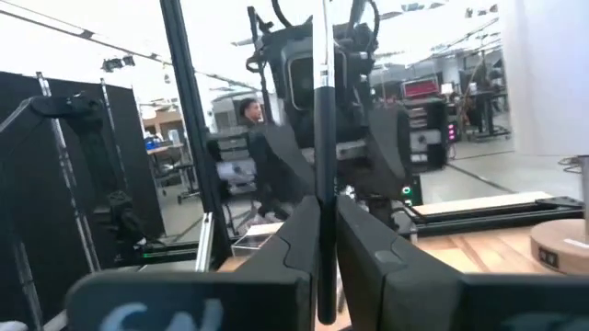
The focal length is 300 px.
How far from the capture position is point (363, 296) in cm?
7.3

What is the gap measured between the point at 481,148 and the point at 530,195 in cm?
351.2

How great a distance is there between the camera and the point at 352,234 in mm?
80

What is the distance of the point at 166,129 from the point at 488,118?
3924mm

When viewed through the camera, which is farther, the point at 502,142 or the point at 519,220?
the point at 502,142

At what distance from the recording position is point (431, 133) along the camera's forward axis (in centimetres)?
23.1

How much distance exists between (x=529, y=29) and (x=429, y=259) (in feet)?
1.534

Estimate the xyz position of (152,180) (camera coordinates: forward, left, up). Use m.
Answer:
(3.326, 1.556, -0.148)

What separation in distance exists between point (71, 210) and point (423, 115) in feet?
9.185

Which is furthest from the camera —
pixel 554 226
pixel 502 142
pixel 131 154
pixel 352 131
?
pixel 502 142

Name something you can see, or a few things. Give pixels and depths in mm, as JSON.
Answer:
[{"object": "thin brush", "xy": [321, 138], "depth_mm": 98}]

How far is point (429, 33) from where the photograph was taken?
333.4 cm

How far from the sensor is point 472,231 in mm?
593

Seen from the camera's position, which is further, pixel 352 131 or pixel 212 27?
pixel 212 27

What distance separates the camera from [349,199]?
0.336 feet

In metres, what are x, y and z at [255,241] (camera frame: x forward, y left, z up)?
(0.566, 0.069, -0.140)

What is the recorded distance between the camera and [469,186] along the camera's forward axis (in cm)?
304.4

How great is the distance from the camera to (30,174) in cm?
202.2
